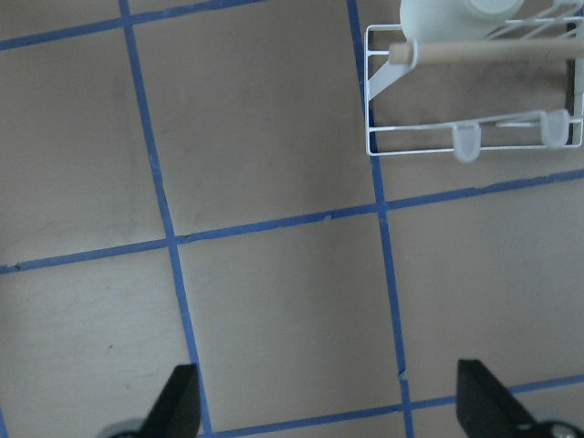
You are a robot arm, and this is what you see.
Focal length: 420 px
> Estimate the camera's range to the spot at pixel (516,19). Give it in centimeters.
44.3
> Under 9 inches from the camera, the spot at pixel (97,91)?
No
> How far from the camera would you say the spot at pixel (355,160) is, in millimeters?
462
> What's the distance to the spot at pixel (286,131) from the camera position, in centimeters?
45.8
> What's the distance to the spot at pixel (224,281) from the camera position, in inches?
18.8
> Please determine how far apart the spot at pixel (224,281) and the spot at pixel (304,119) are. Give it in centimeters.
20.1
